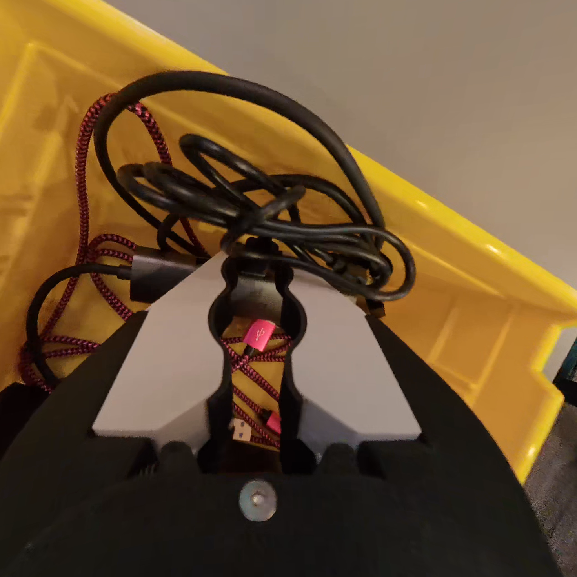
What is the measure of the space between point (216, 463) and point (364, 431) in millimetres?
137

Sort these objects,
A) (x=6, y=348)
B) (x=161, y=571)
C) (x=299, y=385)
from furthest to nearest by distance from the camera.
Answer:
(x=6, y=348), (x=299, y=385), (x=161, y=571)

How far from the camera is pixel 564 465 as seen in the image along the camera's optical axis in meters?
1.492

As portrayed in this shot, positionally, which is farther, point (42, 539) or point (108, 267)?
point (108, 267)

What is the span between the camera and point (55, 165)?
0.108 metres

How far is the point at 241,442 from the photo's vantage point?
0.194 m

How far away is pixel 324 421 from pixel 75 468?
4.8cm

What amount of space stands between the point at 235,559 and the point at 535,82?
31.2 centimetres

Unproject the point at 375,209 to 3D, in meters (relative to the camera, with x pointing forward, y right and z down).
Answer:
(0.089, 0.023, -0.022)

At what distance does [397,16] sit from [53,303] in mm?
254

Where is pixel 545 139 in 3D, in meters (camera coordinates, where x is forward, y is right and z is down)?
(0.244, 0.180, -0.107)

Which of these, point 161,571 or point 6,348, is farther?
point 6,348

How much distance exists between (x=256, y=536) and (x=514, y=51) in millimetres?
302

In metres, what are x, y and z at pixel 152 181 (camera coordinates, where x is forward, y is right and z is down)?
(0.081, -0.037, -0.029)

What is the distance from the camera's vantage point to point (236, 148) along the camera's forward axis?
99 mm

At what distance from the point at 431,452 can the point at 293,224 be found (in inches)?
2.42

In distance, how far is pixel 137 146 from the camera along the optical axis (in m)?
0.118

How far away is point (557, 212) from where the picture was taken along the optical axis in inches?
10.19

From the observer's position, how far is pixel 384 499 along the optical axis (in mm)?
52

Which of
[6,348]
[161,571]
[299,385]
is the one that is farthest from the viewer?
[6,348]

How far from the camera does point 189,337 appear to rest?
0.083m

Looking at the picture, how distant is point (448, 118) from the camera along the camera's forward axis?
8.49 inches
